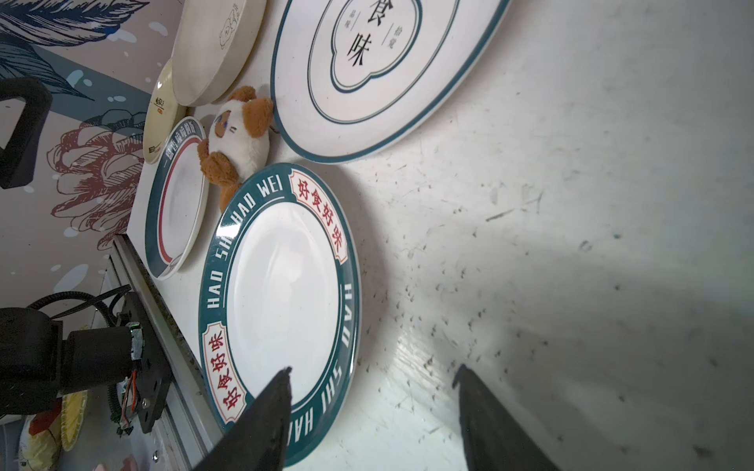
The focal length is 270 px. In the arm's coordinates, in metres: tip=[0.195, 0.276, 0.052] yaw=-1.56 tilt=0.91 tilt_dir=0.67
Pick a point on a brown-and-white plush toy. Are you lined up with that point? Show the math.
Brown-and-white plush toy: at (234, 151)
Spot straight below the gripper: (424, 360)
Offset right in the picture: about -0.134 m
Offset up in the picture: about 0.127 m
Picture right, in the arm's axes = (cos(yaw), sin(yaw)) = (cos(-1.56), sin(-1.56)) = (0.011, -1.000)
Picture up, in the arm's axes = (-sin(yaw), cos(yaw)) = (1.000, 0.011)
Move = offset right * picture right + offset up * picture up = -0.134 * (0.011, -1.000) + 0.127 * (1.000, 0.011) = (0.126, 0.135) m
Goal = tip + move = (0.195, 0.276) + (0.126, 0.135) = (0.321, 0.411) m
Length of the move = sqrt(0.126^2 + 0.135^2) = 0.185 m
Lined up (within 0.02 m)? 0.185 >= 0.02, so no
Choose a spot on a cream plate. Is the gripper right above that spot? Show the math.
Cream plate: at (218, 30)
Spot straight below the gripper: (424, 360)
Offset right in the picture: about -0.259 m
Offset up in the picture: about 0.330 m
Picture right, in the arm's axes = (cos(yaw), sin(yaw)) = (cos(-1.56), sin(-1.56)) = (0.011, -1.000)
Picture up, in the arm's axes = (-sin(yaw), cos(yaw)) = (1.000, 0.011)
Move = offset right * picture right + offset up * picture up = -0.259 * (0.011, -1.000) + 0.330 * (1.000, 0.011) = (0.327, 0.263) m
Goal = tip + move = (0.195, 0.276) + (0.327, 0.263) = (0.522, 0.539) m
Length of the move = sqrt(0.327^2 + 0.263^2) = 0.420 m
Lined up (within 0.02 m)? 0.420 >= 0.02, so no
